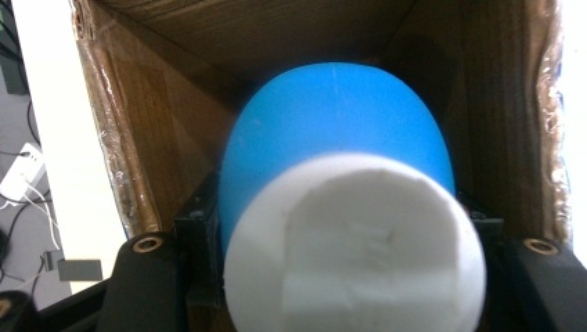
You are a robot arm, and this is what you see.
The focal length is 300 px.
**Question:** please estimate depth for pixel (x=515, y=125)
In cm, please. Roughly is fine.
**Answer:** 7 cm.

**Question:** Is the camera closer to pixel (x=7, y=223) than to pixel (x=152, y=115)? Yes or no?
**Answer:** No.

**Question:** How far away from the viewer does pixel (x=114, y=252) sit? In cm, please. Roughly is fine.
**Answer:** 28 cm.

